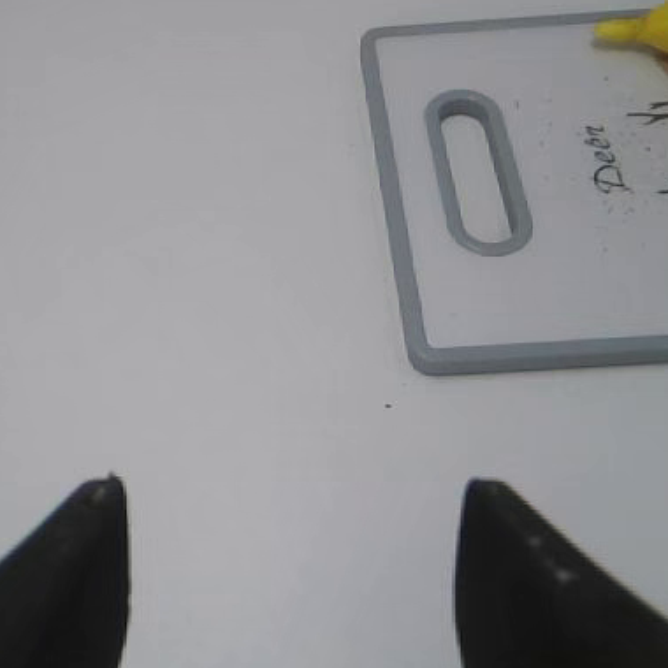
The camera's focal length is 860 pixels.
Question: For the cutting board at (x=580, y=190), what's the left/right correction for the gripper?
A. right: 6in
B. left: 6in
Answer: A. right: 6in

Question: 6in forward along the gripper axis — would that still leave it short of the cutting board at (x=580, y=190)?
A. Yes
B. No
Answer: A. Yes

